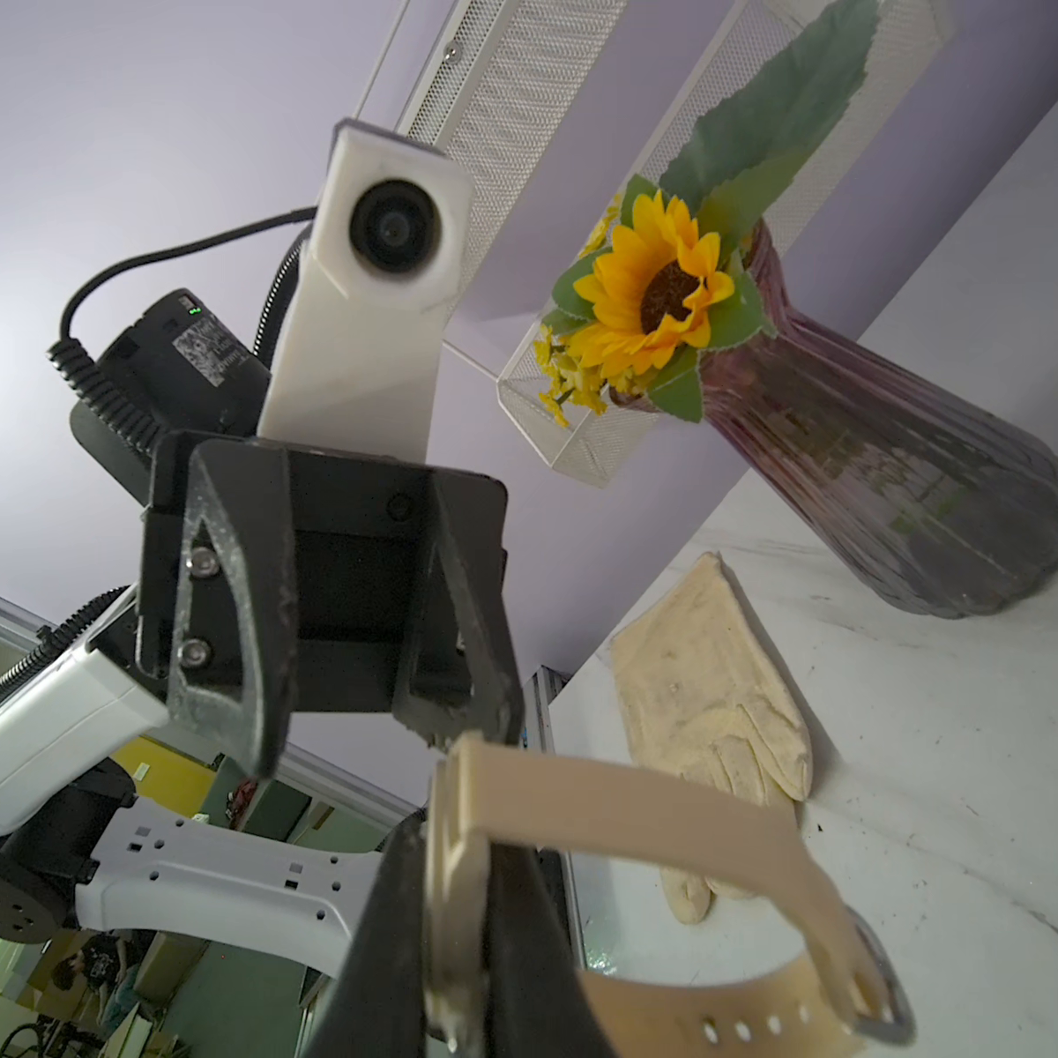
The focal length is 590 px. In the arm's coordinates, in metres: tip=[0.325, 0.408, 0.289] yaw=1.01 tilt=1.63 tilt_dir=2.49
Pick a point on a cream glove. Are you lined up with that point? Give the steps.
Cream glove: pixel (711, 714)
Spot straight below the gripper: (658, 968)
Gap right in the image ≈ -0.054 m (as if seen from straight overhead; perspective puts the point's pixel right of the landing spot)
Gap up in the image ≈ 0.280 m
Image right, in the arm's axes = (cos(yaw), sin(yaw)) = (cos(1.01), sin(1.01)) = (0.532, 0.847)
Image up, in the arm's axes = (-sin(yaw), cos(yaw)) = (-0.847, 0.532)
Move = gap right · image right + gap up · image up = -0.054 · (0.532, 0.847) + 0.280 · (-0.847, 0.532) = (-0.266, 0.103) m
Goal = tip + move = (0.325, 0.408) + (-0.266, 0.103) = (0.059, 0.511) m
Length of the move = √((-0.266)² + 0.103²) = 0.285 m
Lined up (within 0.02 m)? 0.285 ≥ 0.02, so no
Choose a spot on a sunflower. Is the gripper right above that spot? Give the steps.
Sunflower: pixel (651, 284)
Spot straight below the gripper: (658, 968)
Gap right in the image ≈ 0.114 m
Gap up in the image ≈ 0.208 m
Image right, in the arm's axes = (cos(yaw), sin(yaw)) = (cos(1.01), sin(1.01)) = (0.532, 0.847)
Image up, in the arm's axes = (-sin(yaw), cos(yaw)) = (-0.847, 0.532)
Move = gap right · image right + gap up · image up = 0.114 · (0.532, 0.847) + 0.208 · (-0.847, 0.532) = (-0.116, 0.207) m
Goal = tip + move = (0.325, 0.408) + (-0.116, 0.207) = (0.209, 0.615) m
Length of the move = √((-0.116)² + 0.207²) = 0.237 m
Lined up (within 0.02 m)? 0.237 ≥ 0.02, so no
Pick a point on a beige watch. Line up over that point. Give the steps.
Beige watch: pixel (504, 795)
Spot straight below the gripper: (658, 968)
Gap right in the image ≈ 0.023 m (as if seen from straight overhead; perspective puts the point's pixel left of the landing spot)
Gap up in the image ≈ -0.013 m (as if seen from straight overhead; perspective puts the point's pixel above the landing spot)
Image right, in the arm's axes = (cos(yaw), sin(yaw)) = (cos(1.01), sin(1.01)) = (0.532, 0.847)
Image up, in the arm's axes = (-sin(yaw), cos(yaw)) = (-0.847, 0.532)
Move = gap right · image right + gap up · image up = 0.023 · (0.532, 0.847) + (-0.013) · (-0.847, 0.532) = (0.023, 0.013) m
Goal = tip + move = (0.325, 0.408) + (0.023, 0.013) = (0.348, 0.421) m
Length of the move = √(0.023² + 0.013²) = 0.026 m
Lined up before the move (within 0.02 m)? 0.026 ≥ 0.02, so no
